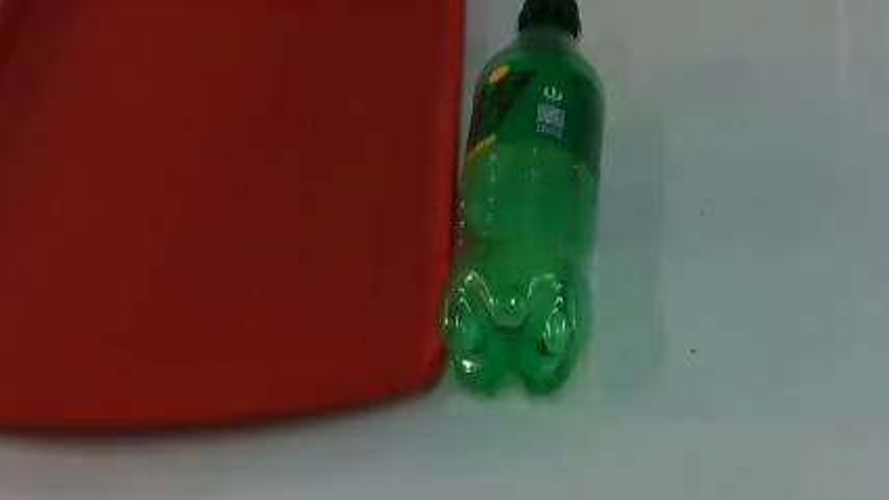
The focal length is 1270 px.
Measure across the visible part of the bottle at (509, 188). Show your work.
True size: about 5.8 cm
Opposite edges: (460, 185), (598, 194)
Size in pixels = sqrt((598 - 460)^2 + (194 - 185)^2) = 138 px
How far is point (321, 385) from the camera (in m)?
0.500
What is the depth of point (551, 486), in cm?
48.5
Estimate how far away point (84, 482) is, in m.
0.499
